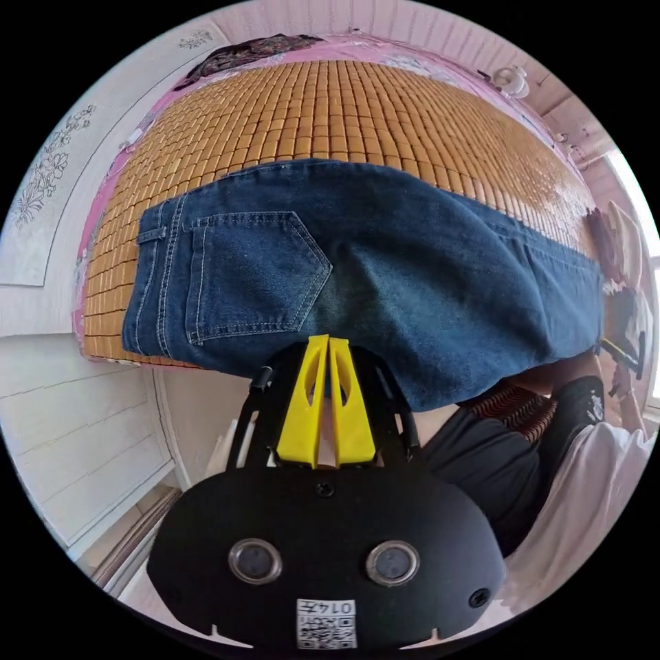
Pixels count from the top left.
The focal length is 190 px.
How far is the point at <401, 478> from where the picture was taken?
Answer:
4.8 cm
